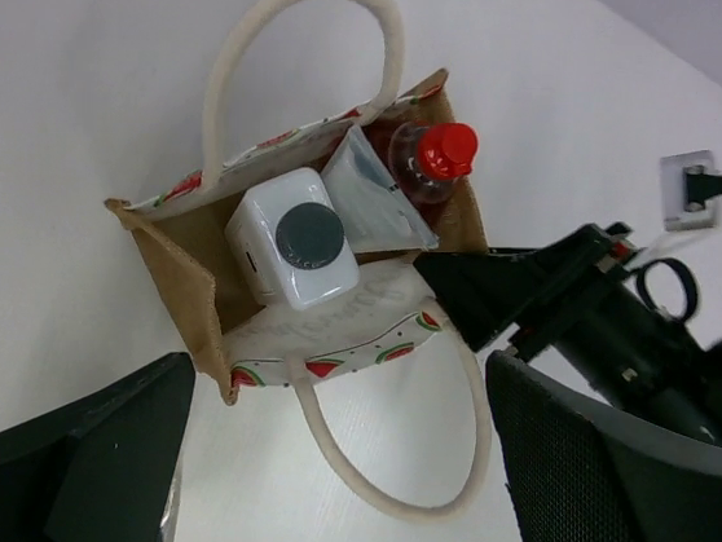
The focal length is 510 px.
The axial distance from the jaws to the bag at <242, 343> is 12 cm.
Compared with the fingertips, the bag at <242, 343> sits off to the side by 6 cm left.
